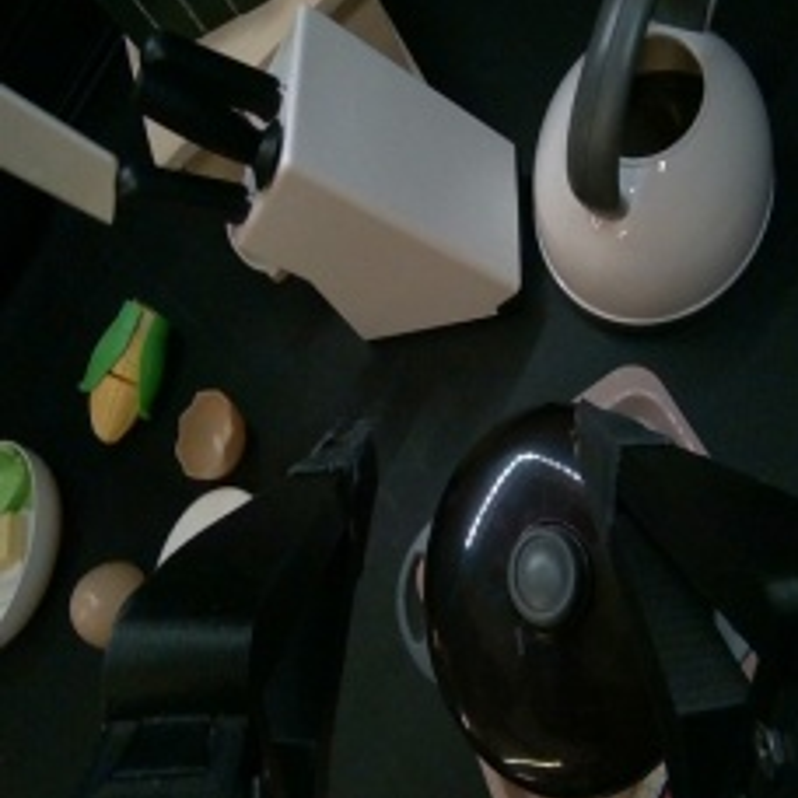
width across the white knife block (millimetres):
126
the white knife block at column 393, row 173 to the black pot at column 526, row 610 dist (millimetres):
156
farther from camera (the white knife block vs the black pot):
white knife block
